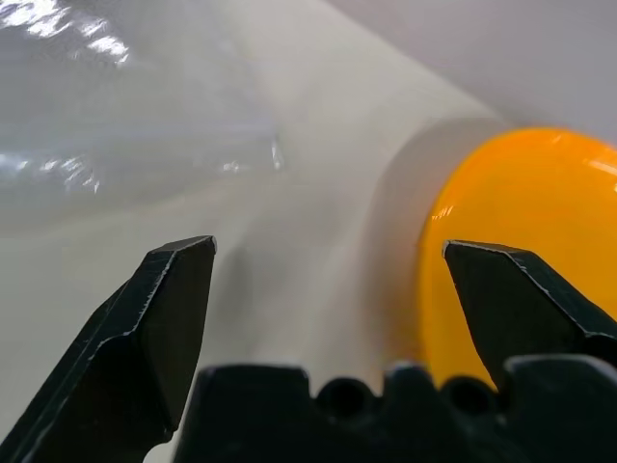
[request] How far is pixel (246,137) away from pixel (254,140) (cm)?
[reply] 0.3 cm
[request] Camera distance of pixel (528,313) (cm)?
[reply] 7.1 cm
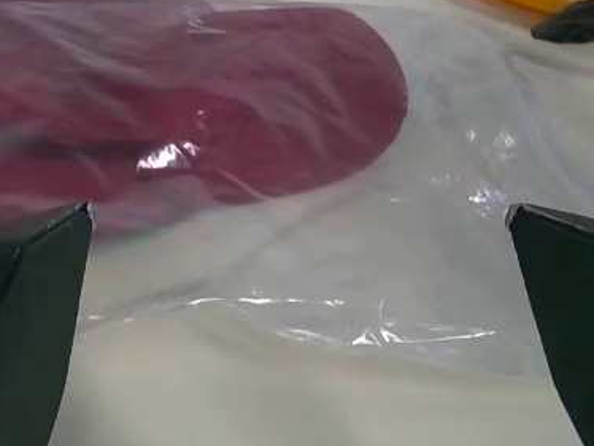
[request] How far is pixel (347,380) away from pixel (213,181) (cm)?
[reply] 9.0 cm
[request] Camera distance of pixel (84,76) (cm)?
[reply] 22.3 cm
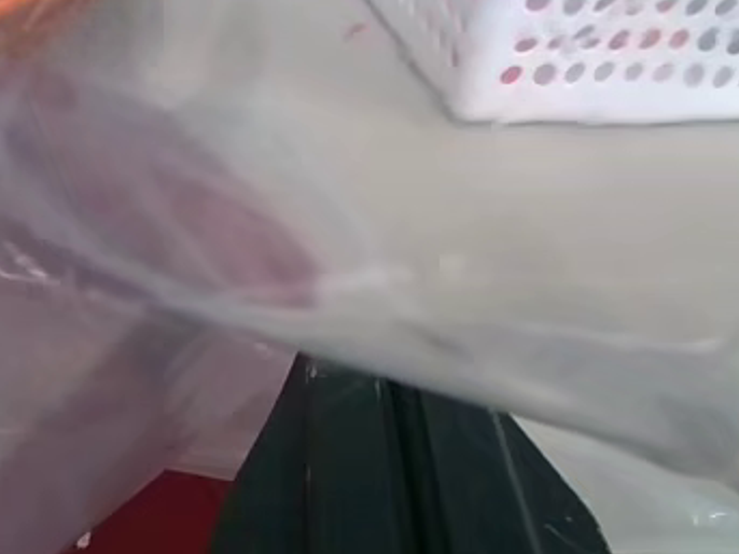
[request] How far is pixel (393,421) away from pixel (147,65) (cm)?
[reply] 25.6 cm
[request] Camera distance of pixel (410,425) (cm)?
[reply] 7.1 cm
